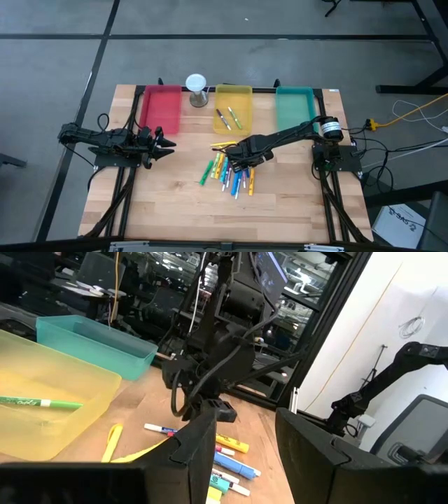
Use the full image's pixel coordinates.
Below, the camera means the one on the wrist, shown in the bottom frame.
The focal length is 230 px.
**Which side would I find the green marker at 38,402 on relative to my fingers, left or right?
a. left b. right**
a

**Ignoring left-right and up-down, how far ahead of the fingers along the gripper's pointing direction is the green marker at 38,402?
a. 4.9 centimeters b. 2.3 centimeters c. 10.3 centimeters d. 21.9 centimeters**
d

